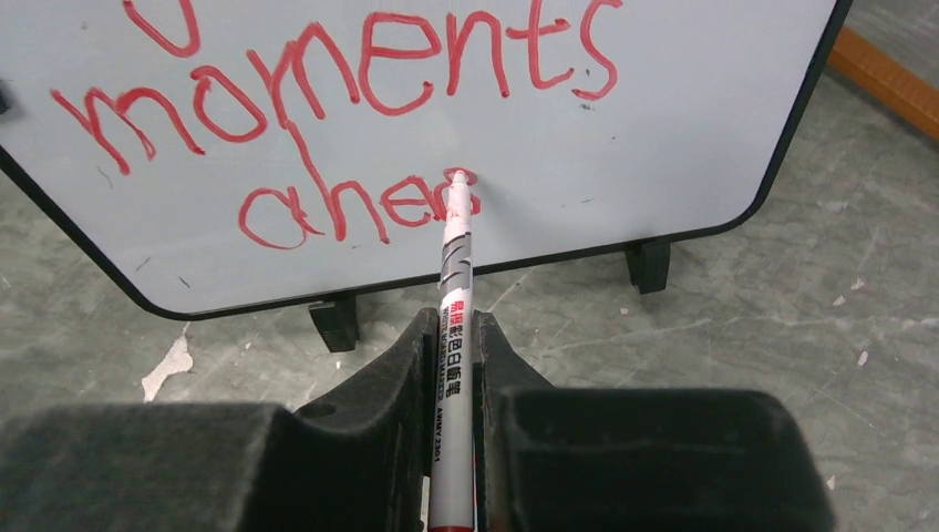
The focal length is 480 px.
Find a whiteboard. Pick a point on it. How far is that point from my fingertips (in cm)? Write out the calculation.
Where the fingertips would meet: pixel (459, 324), depth: about 14.9 cm
Whiteboard: pixel (291, 111), depth: about 16.4 cm
Ahead = object depth - fingertip depth = 16.4 - 14.9 = 1.5 cm
Right of the fingertips: about -5.8 cm
Down from the fingertips: about -7.1 cm
Distance = sqrt(ahead^2 + right^2 + down^2) = sqrt(1.5^2 + (-5.8)^2 + (-7.1)^2) = 9.3 cm
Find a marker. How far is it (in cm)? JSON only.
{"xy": [457, 294], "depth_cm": 14.4}
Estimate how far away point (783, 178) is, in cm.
27.0
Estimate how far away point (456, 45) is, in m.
0.15
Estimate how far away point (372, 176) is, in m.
0.19
